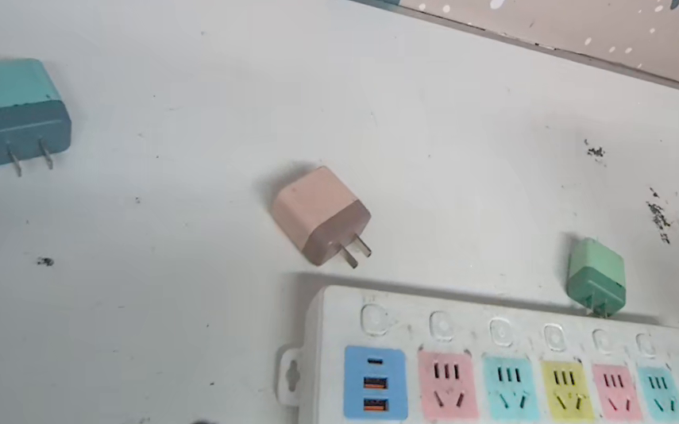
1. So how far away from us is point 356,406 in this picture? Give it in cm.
28.3 cm
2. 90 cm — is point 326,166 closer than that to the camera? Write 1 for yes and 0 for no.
1
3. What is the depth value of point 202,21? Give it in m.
0.427 m
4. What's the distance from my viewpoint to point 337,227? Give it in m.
0.340 m
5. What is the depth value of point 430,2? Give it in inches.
22.4 in
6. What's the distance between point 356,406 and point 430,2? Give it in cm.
42.9 cm
